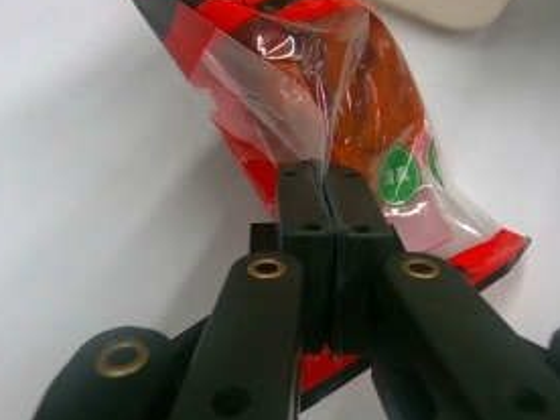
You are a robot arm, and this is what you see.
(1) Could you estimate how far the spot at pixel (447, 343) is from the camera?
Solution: About 59 mm.
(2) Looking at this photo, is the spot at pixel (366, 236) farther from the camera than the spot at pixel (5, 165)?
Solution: no
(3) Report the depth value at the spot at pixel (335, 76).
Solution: I'd say 110 mm.
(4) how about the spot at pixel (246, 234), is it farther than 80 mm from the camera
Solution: yes
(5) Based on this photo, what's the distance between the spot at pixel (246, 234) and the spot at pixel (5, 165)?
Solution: 84 mm or so.
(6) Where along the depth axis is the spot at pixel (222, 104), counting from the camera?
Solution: I'd estimate 114 mm.
